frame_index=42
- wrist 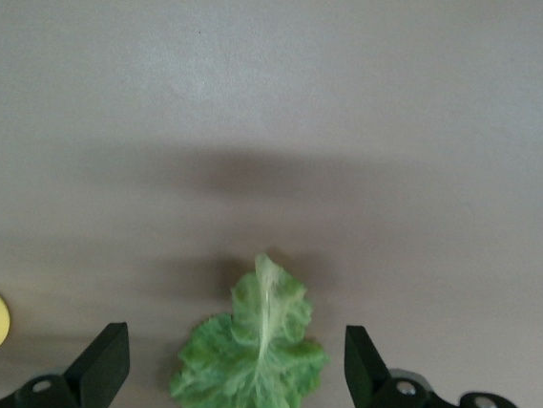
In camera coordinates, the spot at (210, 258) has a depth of 28.0cm.
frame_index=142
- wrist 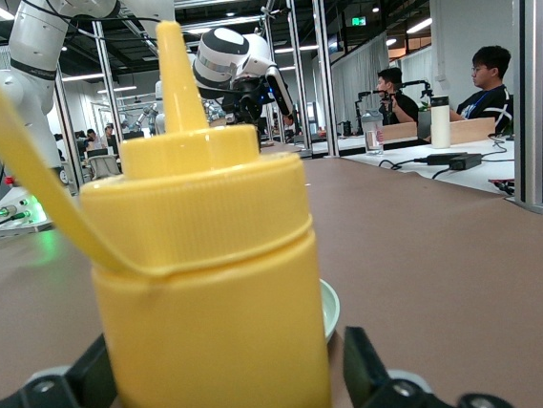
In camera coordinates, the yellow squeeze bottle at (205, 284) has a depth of 9.2cm.
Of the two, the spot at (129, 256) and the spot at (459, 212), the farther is the spot at (459, 212).
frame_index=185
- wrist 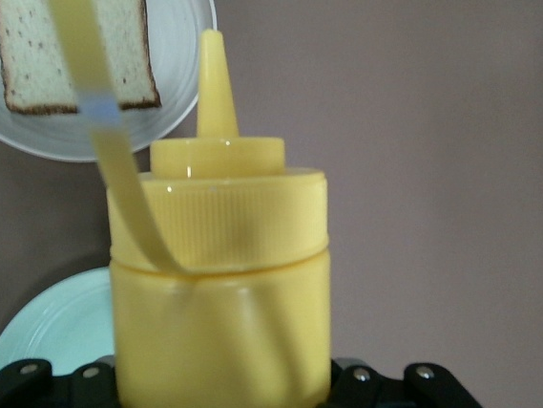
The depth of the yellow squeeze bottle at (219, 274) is 7.9cm.
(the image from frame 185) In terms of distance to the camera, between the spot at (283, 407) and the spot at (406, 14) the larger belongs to the spot at (406, 14).
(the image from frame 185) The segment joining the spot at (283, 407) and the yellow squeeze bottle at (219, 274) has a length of 3.8cm.
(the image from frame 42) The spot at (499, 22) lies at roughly 25.8cm from the camera.
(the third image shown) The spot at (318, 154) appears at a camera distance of 33.4cm.
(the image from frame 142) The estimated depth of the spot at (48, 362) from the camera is 32.0cm.
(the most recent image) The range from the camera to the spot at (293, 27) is 32.1cm.
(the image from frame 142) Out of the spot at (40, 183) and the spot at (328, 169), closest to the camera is the spot at (40, 183).
